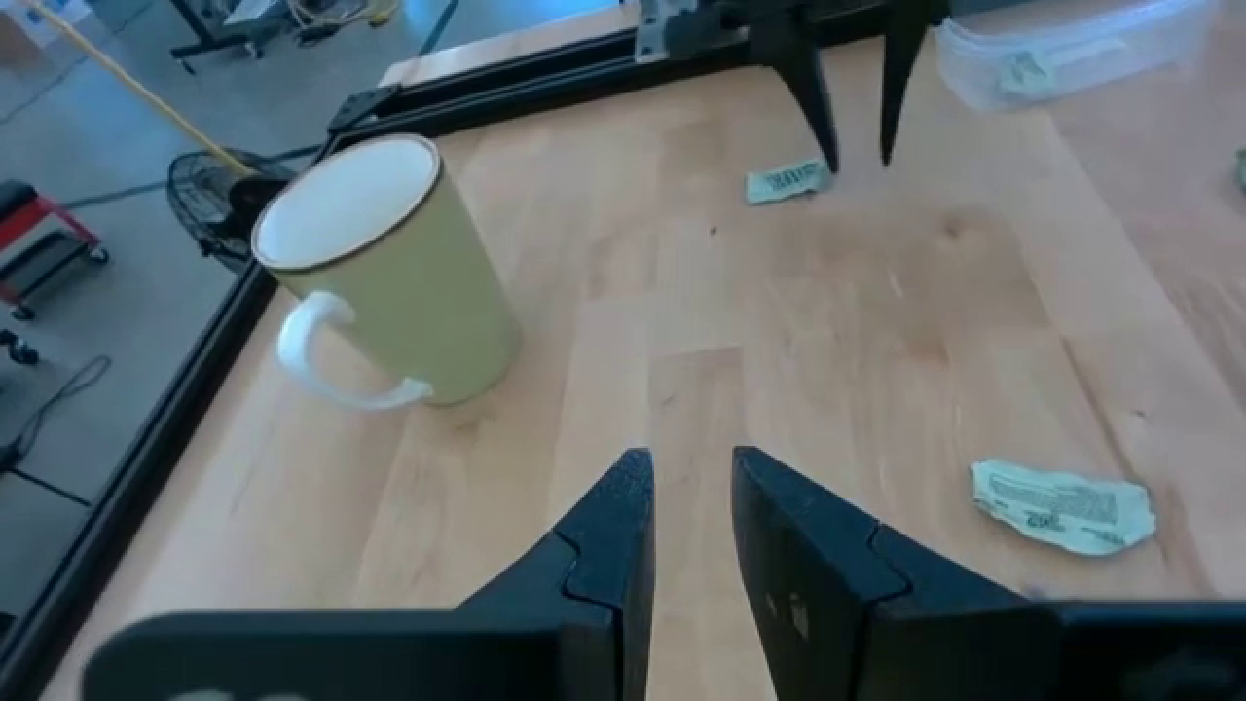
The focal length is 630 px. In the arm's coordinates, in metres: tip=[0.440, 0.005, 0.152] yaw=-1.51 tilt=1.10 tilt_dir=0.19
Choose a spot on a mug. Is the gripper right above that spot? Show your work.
Mug: pixel (365, 240)
Where the gripper would land: (768, 699)
Error right in the image: about -0.132 m
Error up in the image: about 0.151 m
Image right, in the arm's axes = (cos(yaw), sin(yaw)) = (cos(-1.51), sin(-1.51)) = (0.061, -0.998)
Image up, in the arm's axes = (-sin(yaw), cos(yaw)) = (0.998, 0.061)
Move = error right * image right + error up * image up = -0.132 * (0.061, -0.998) + 0.151 * (0.998, 0.061) = (0.143, 0.141) m
New position = tip + move = (0.440, 0.005) + (0.143, 0.141) = (0.583, 0.146) m
Length of the move = sqrt(0.143^2 + 0.141^2) = 0.201 m
Lined up (within 0.02 m)? 0.201 >= 0.02, so no
